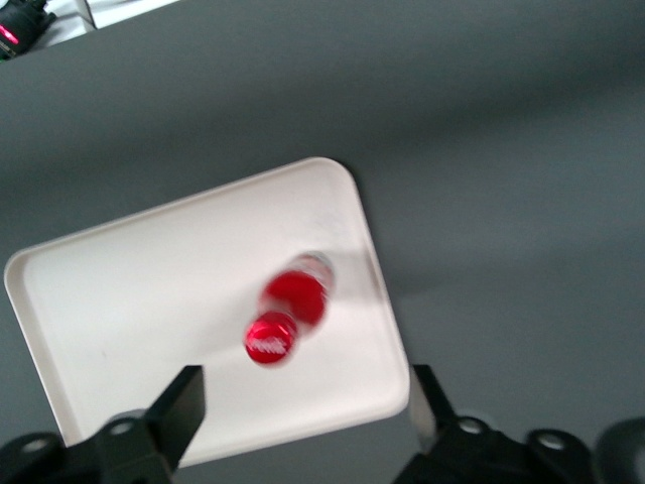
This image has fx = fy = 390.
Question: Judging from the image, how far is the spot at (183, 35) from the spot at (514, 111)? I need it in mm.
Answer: 317 mm or so.

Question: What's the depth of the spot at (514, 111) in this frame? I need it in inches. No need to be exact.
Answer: The spot at (514, 111) sits about 14 in away.

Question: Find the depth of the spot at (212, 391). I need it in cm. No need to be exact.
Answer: Close to 40 cm.

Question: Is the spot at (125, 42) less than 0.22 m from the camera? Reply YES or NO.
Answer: NO.

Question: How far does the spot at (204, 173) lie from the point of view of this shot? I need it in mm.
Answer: About 376 mm from the camera.

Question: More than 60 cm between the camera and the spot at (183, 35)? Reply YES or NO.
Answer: NO.

